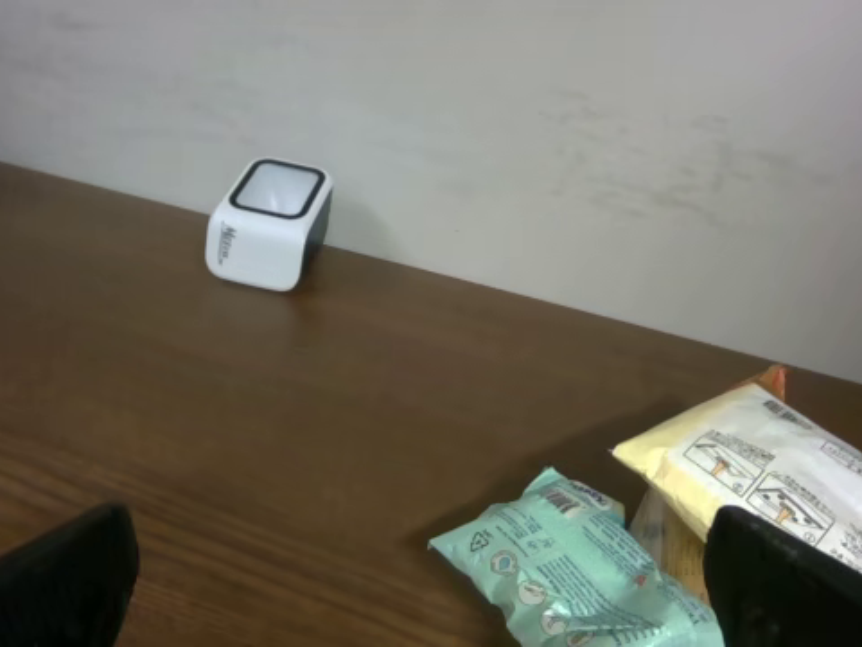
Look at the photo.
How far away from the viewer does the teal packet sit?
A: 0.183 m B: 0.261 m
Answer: B
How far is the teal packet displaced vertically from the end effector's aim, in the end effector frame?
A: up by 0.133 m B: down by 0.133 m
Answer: B
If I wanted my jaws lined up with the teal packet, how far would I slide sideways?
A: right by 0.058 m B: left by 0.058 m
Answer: A
